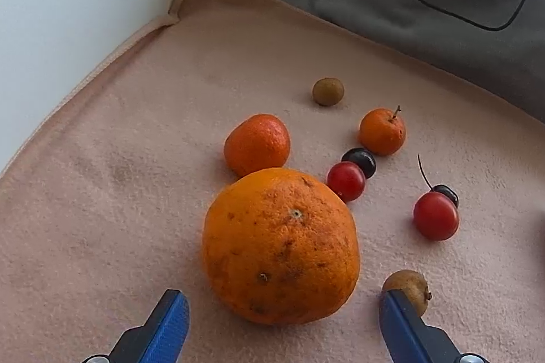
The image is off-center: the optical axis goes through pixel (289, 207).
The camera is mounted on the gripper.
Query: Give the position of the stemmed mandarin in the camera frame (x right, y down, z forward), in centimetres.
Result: [7.4, -5.4, 25.3]
